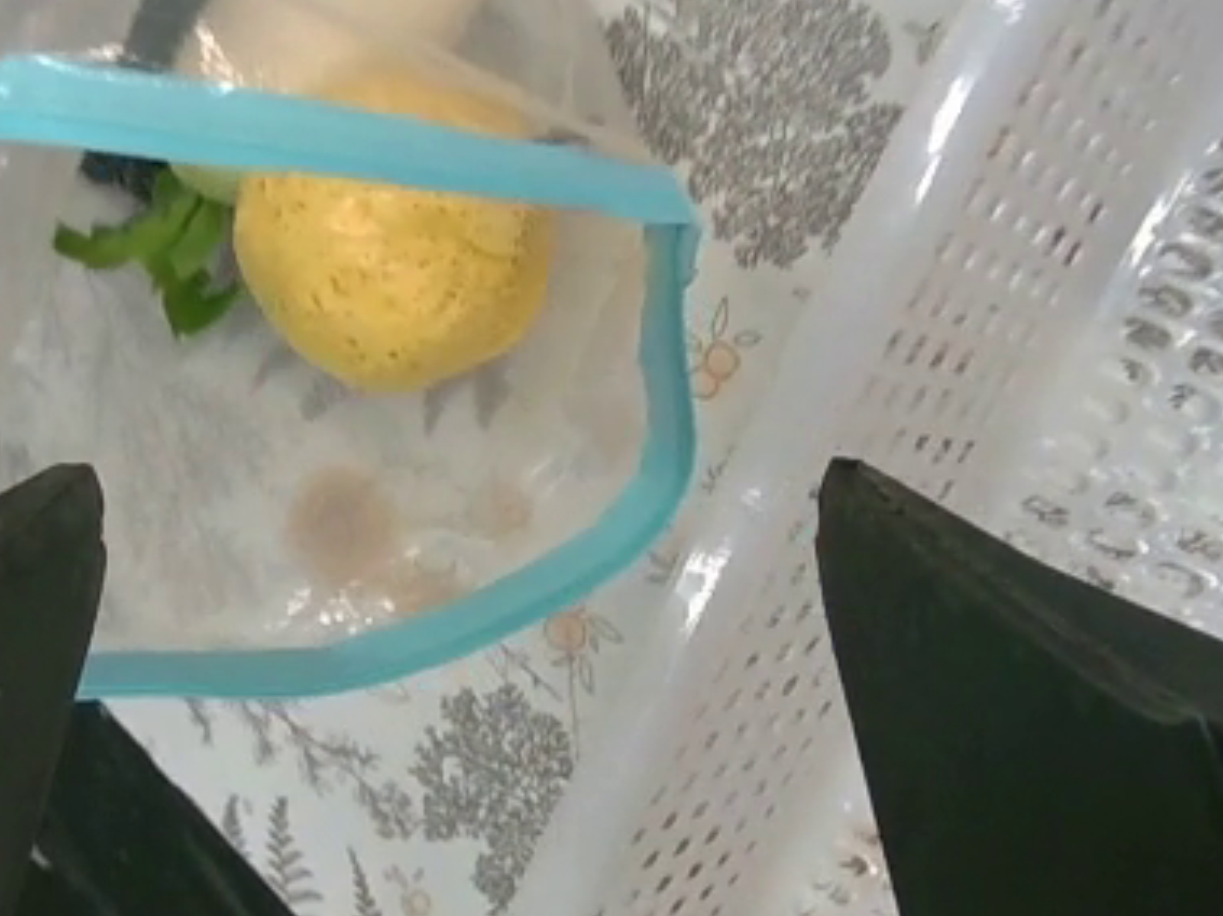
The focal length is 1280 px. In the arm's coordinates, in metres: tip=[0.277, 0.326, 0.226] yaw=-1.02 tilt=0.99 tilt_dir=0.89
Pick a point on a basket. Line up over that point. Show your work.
Basket: at (1163, 318)
Going straight down, the gripper lands at: (712, 454)
Error right in the image: about 0.079 m
Error up in the image: about 0.029 m
Image right, in the arm's axes = (cos(yaw), sin(yaw)) = (cos(-1.02), sin(-1.02)) = (0.523, -0.852)
Image up, in the arm's axes = (-sin(yaw), cos(yaw)) = (0.852, 0.523)
Move = error right * image right + error up * image up = 0.079 * (0.523, -0.852) + 0.029 * (0.852, 0.523) = (0.066, -0.052) m
Goal = tip + move = (0.277, 0.326) + (0.066, -0.052) = (0.343, 0.274) m
Length of the move = sqrt(0.066^2 + (-0.052)^2) = 0.084 m
Lined up before moving (within 0.02 m)? 0.084 >= 0.02, so no
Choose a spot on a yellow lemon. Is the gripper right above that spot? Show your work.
Yellow lemon: at (399, 286)
Going straight down, the gripper lands at: (712, 454)
Error right in the image: about -0.066 m
Error up in the image: about 0.034 m
Image right, in the arm's axes = (cos(yaw), sin(yaw)) = (cos(-1.02), sin(-1.02)) = (0.523, -0.852)
Image up, in the arm's axes = (-sin(yaw), cos(yaw)) = (0.852, 0.523)
Move = error right * image right + error up * image up = -0.066 * (0.523, -0.852) + 0.034 * (0.852, 0.523) = (-0.006, 0.074) m
Goal = tip + move = (0.277, 0.326) + (-0.006, 0.074) = (0.271, 0.400) m
Length of the move = sqrt((-0.006)^2 + 0.074^2) = 0.074 m
Lined up (within 0.02 m)? 0.074 >= 0.02, so no
